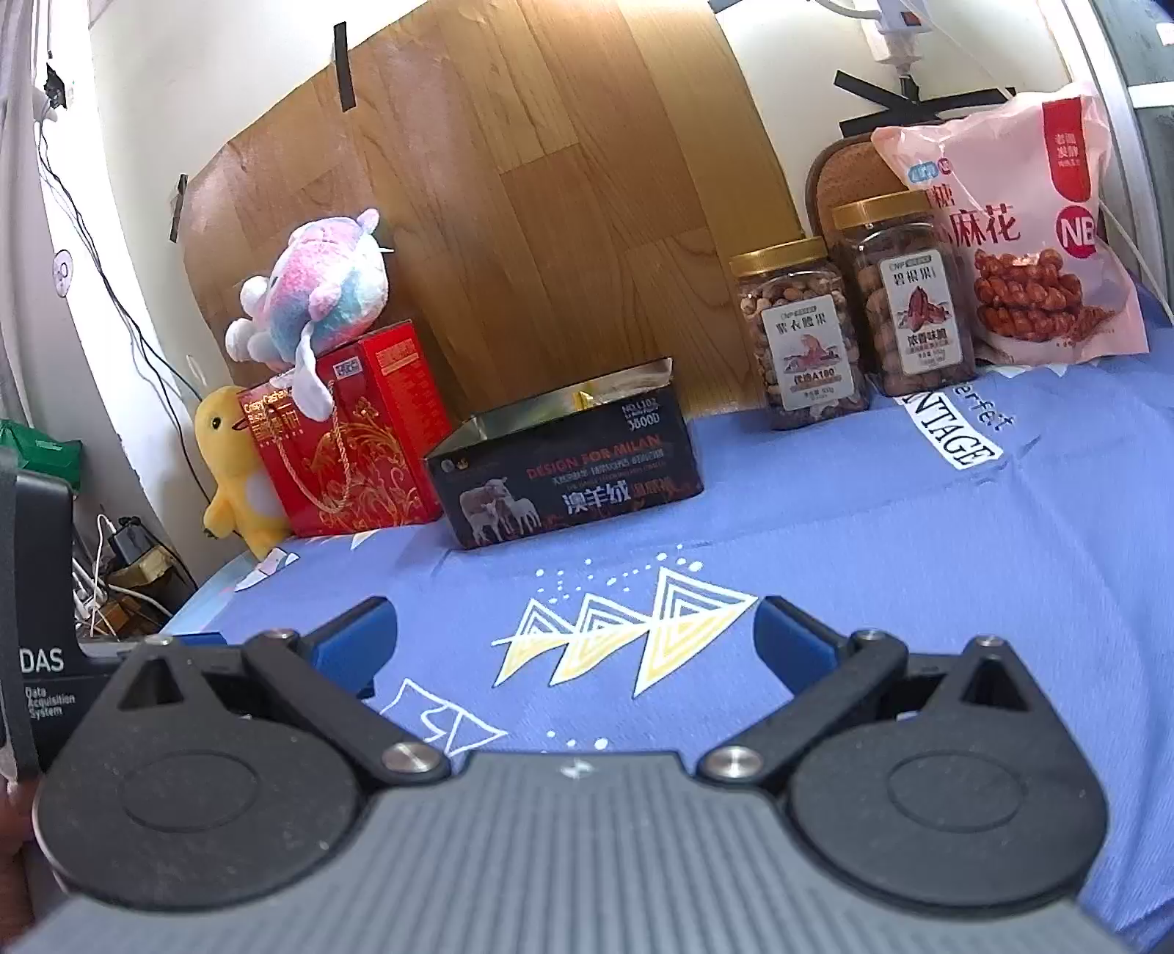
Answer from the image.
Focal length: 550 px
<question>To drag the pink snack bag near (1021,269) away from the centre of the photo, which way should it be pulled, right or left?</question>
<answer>right</answer>
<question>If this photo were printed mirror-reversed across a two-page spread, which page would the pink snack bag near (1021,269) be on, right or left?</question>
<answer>left</answer>
